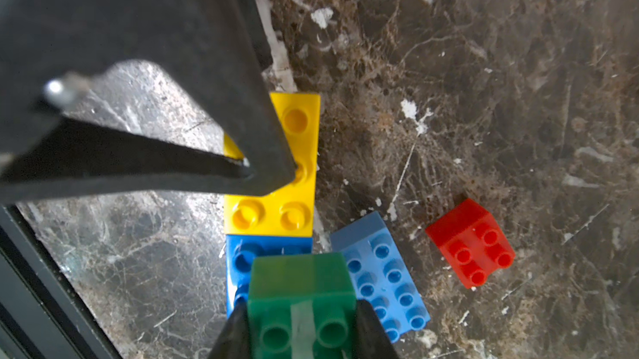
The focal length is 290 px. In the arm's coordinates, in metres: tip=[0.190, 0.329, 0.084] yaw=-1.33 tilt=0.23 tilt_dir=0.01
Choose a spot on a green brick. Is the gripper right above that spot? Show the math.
Green brick: pixel (301, 291)
Where the gripper would land: (304, 319)
Gap right in the image ≈ -0.001 m
Gap up in the image ≈ 0.015 m
Image right, in the arm's axes = (cos(yaw), sin(yaw)) = (cos(-1.33), sin(-1.33)) = (0.238, -0.971)
Image up, in the arm's axes = (-sin(yaw), cos(yaw)) = (0.971, 0.238)
Move = gap right · image right + gap up · image up = -0.001 · (0.238, -0.971) + 0.015 · (0.971, 0.238) = (0.014, 0.005) m
Goal = tip + move = (0.190, 0.329) + (0.014, 0.005) = (0.204, 0.334) m
Distance to move = √(0.014² + 0.005²) = 0.015 m
Lined up (within 0.02 m)? 0.015 < 0.02, so yes
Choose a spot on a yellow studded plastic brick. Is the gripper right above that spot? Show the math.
Yellow studded plastic brick: pixel (275, 214)
Where the gripper would land: (304, 319)
Gap right in the image ≈ -0.010 m
Gap up in the image ≈ 0.028 m
Image right, in the arm's axes = (cos(yaw), sin(yaw)) = (cos(-1.33), sin(-1.33)) = (0.238, -0.971)
Image up, in the arm's axes = (-sin(yaw), cos(yaw)) = (0.971, 0.238)
Move = gap right · image right + gap up · image up = -0.010 · (0.238, -0.971) + 0.028 · (0.971, 0.238) = (0.025, 0.016) m
Goal = tip + move = (0.190, 0.329) + (0.025, 0.016) = (0.215, 0.345) m
Distance to move = √(0.025² + 0.016²) = 0.030 m
Lined up (within 0.02 m)? 0.030 ≥ 0.02, so no
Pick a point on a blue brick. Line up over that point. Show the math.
Blue brick: pixel (382, 281)
Where the gripper would land: (304, 319)
Gap right in the image ≈ 0.047 m
Gap up in the image ≈ -0.028 m, after correcting for the viewing angle (in raw pixels, the point is above the landing spot)
Image right, in the arm's axes = (cos(yaw), sin(yaw)) = (cos(-1.33), sin(-1.33)) = (0.238, -0.971)
Image up, in the arm's axes = (-sin(yaw), cos(yaw)) = (0.971, 0.238)
Move = gap right · image right + gap up · image up = 0.047 · (0.238, -0.971) + (-0.028) · (0.971, 0.238) = (-0.016, -0.052) m
Goal = tip + move = (0.190, 0.329) + (-0.016, -0.052) = (0.174, 0.277) m
Distance to move = √((-0.016)² + (-0.052)²) = 0.054 m
Lined up to begin with (within 0.02 m)? 0.054 ≥ 0.02, so no
